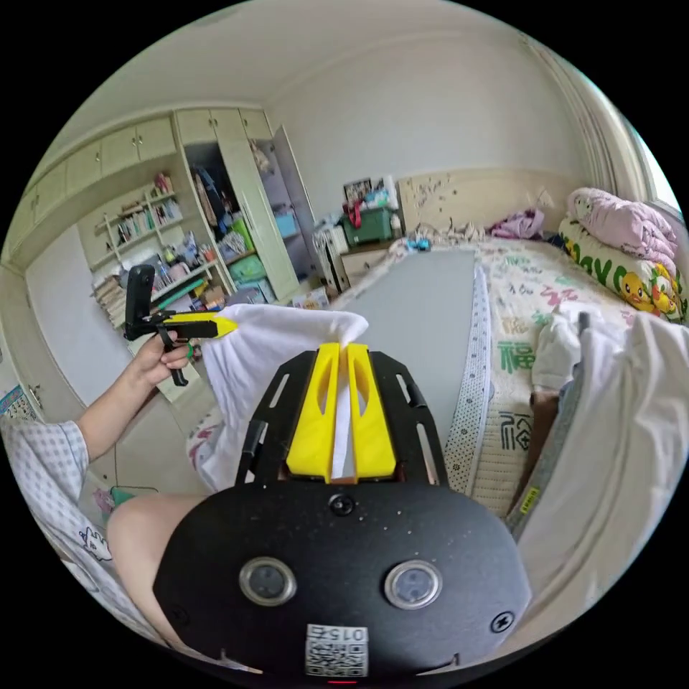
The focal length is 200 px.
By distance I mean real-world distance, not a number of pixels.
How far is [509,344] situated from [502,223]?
1603 millimetres

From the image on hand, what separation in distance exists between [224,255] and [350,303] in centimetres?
176.5

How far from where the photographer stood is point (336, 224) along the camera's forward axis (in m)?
1.867

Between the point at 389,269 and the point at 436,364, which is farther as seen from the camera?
the point at 389,269

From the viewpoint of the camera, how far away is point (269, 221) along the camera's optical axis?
203.5 centimetres

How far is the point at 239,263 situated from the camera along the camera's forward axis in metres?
1.941

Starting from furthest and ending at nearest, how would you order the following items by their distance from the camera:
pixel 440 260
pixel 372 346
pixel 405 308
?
1. pixel 440 260
2. pixel 405 308
3. pixel 372 346

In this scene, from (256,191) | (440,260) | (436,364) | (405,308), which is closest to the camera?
(436,364)

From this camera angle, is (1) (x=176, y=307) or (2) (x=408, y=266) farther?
(1) (x=176, y=307)

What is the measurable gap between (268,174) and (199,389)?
2700 millimetres

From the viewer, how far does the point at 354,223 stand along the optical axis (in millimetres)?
1755

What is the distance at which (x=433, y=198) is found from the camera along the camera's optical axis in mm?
1483

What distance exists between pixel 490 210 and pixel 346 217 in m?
1.395

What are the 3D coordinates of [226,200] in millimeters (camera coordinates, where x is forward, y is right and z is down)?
(1644, -1303, -1633)

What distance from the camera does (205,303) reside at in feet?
5.953

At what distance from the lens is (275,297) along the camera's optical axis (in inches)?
94.57

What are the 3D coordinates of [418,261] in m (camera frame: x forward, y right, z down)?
(1.065, 0.433, -0.507)

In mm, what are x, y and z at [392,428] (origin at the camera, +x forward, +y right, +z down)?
(70, 18, 29)

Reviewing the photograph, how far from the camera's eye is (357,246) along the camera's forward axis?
1.913m

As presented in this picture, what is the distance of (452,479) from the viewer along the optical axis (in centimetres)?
21.6

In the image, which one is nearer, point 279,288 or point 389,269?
point 389,269

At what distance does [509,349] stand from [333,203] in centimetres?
243.8

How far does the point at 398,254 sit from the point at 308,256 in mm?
1789
